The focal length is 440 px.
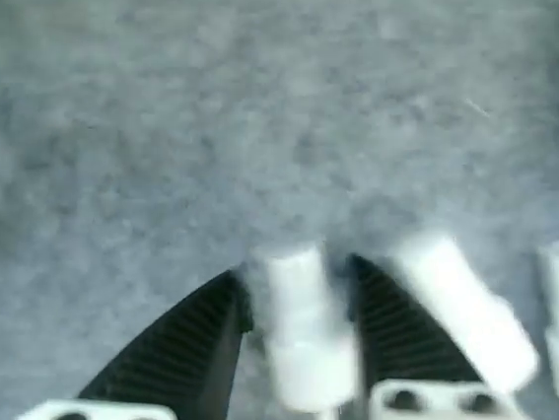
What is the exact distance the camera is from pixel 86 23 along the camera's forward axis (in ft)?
0.330

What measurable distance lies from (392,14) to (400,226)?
48 millimetres

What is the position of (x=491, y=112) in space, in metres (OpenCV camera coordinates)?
(0.047, -0.022, 0.099)

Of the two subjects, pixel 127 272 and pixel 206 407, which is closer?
pixel 206 407

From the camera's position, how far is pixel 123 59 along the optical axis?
102 millimetres

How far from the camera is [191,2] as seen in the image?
0.098 meters

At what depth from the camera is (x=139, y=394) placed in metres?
0.082

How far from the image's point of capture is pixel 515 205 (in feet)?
0.343

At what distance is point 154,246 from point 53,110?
1.59 inches

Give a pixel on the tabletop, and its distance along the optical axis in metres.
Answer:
(257, 91), 0.102 metres

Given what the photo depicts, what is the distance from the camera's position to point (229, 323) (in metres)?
0.106

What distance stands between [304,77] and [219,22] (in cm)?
2.2

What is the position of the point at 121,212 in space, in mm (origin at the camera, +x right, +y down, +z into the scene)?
(-40, 1, 112)

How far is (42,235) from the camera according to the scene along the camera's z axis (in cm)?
11.5

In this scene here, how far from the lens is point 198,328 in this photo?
10.2 cm

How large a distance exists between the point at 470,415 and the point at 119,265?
0.087 m

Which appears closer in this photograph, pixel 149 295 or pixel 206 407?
pixel 206 407
